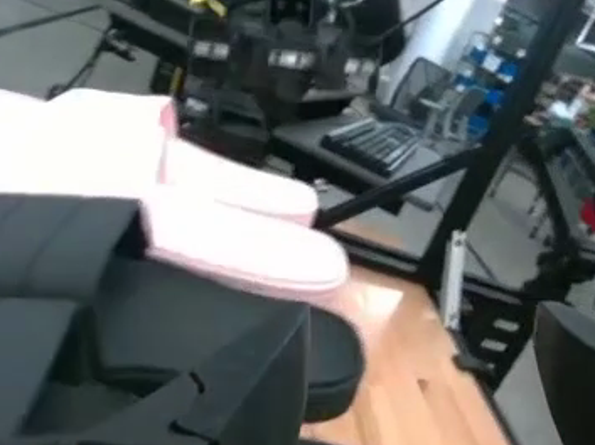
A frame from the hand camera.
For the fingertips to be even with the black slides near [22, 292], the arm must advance 6.4 centimeters.
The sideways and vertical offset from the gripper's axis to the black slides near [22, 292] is 12.8 centimeters left and 2.3 centimeters down.
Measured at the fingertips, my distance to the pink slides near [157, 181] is 23.2 centimeters.
